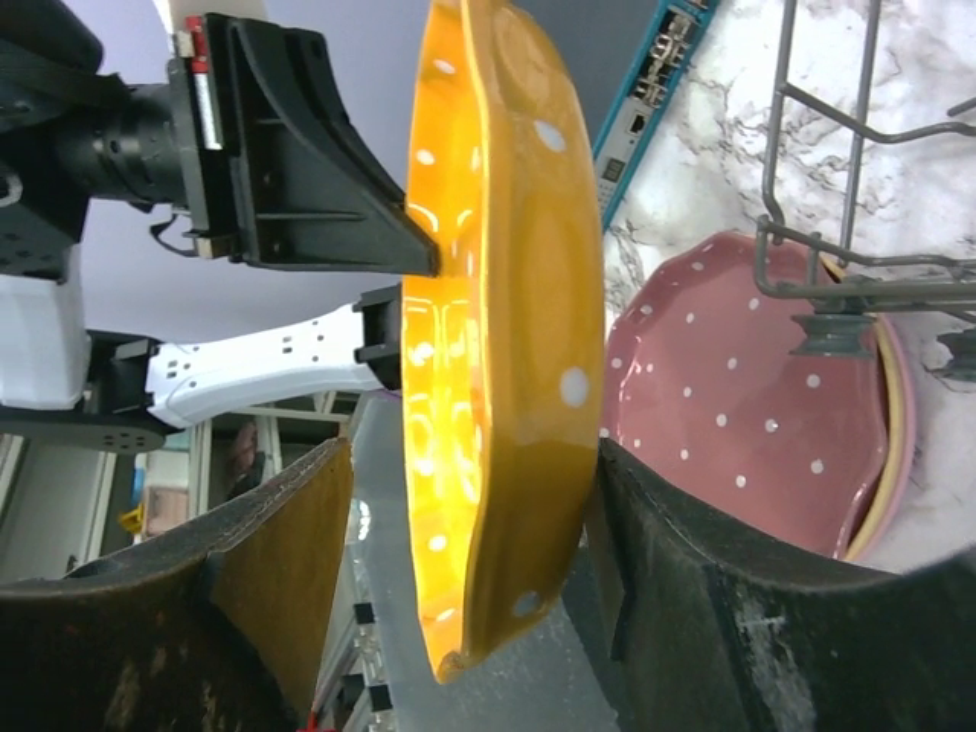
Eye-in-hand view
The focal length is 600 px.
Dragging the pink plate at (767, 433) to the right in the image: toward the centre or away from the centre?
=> away from the centre
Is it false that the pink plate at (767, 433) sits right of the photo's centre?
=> no
